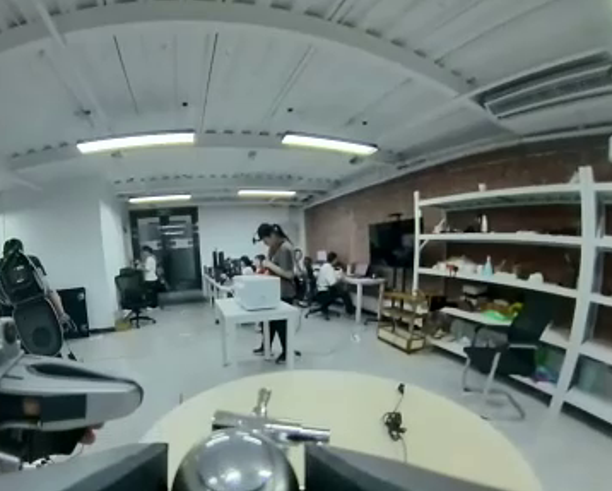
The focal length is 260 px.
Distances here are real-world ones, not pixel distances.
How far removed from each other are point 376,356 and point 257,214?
379.8 cm

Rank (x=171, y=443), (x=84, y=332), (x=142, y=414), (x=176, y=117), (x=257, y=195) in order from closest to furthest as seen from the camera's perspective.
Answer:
(x=171, y=443), (x=142, y=414), (x=176, y=117), (x=84, y=332), (x=257, y=195)

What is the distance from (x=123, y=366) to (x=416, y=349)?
356.3cm

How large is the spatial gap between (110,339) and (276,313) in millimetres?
3054

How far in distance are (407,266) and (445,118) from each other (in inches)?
77.76

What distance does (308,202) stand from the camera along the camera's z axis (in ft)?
19.459

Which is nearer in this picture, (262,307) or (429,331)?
(262,307)

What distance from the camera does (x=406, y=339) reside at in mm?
3074

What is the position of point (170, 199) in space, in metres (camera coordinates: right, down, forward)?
(-2.638, -1.038, 4.784)

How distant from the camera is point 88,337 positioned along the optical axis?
9.777 ft

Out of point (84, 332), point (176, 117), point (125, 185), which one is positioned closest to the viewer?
point (176, 117)

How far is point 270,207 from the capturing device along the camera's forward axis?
567.8cm

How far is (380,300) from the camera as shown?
422.4cm

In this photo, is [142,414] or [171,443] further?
[142,414]

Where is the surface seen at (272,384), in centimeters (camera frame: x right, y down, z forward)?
(-10.0, 47.8, 80.6)

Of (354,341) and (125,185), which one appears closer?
(354,341)

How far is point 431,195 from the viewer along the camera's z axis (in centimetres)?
389.5

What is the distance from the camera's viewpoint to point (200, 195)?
4837 mm

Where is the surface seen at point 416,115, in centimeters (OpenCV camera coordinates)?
(134.4, -157.2, 312.8)

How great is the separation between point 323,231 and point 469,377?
417.3 centimetres

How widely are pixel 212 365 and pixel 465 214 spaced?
3589 millimetres

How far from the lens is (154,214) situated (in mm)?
4748

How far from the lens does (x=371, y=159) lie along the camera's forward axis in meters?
4.104
